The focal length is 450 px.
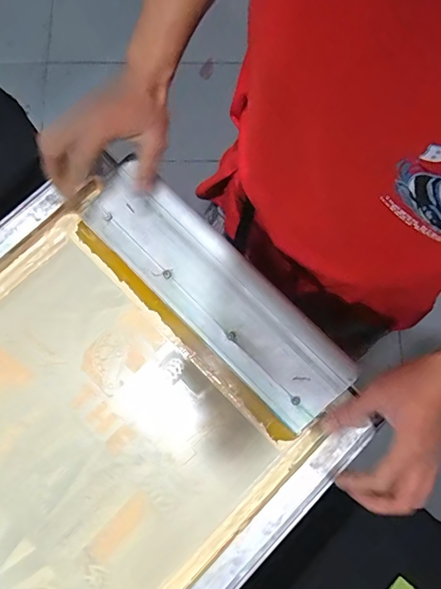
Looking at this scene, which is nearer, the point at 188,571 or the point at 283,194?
the point at 283,194

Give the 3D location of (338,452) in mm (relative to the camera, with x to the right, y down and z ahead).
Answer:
(125, 168, 479)

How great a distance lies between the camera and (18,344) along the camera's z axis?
0.52 metres

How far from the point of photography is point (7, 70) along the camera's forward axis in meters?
1.73

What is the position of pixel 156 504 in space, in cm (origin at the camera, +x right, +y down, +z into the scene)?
(-6.9, 22.6, 48.5)

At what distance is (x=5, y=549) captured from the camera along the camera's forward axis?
47.2cm

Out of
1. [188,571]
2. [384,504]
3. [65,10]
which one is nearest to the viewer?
[384,504]

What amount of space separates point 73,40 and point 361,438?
194.9 cm

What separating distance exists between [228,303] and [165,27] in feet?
0.94

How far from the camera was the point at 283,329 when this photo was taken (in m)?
0.48

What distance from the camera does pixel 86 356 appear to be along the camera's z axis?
515 millimetres

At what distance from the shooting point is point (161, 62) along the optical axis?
0.46 meters

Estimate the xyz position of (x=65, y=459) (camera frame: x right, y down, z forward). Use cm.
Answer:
(-16.8, 17.9, 48.8)

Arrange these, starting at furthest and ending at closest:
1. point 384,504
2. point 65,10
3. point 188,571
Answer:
point 65,10, point 188,571, point 384,504

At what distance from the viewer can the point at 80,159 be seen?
454 millimetres

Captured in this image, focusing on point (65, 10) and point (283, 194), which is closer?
point (283, 194)

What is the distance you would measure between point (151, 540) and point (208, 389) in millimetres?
167

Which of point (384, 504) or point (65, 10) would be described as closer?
point (384, 504)

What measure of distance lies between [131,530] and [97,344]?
203 mm

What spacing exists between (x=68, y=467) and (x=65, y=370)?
0.339 ft

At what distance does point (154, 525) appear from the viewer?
0.48 m

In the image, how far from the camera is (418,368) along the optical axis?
420 mm

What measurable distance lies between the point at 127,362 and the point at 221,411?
12.1 centimetres
